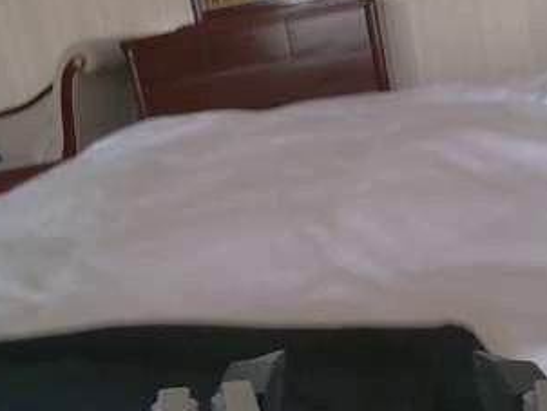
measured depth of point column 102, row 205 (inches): 37.0
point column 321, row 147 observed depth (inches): 40.8
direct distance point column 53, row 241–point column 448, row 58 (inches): 115.9
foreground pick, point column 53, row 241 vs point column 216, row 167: point column 53, row 241
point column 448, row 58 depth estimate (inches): 135.1
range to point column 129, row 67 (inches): 130.7
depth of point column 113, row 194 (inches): 39.0
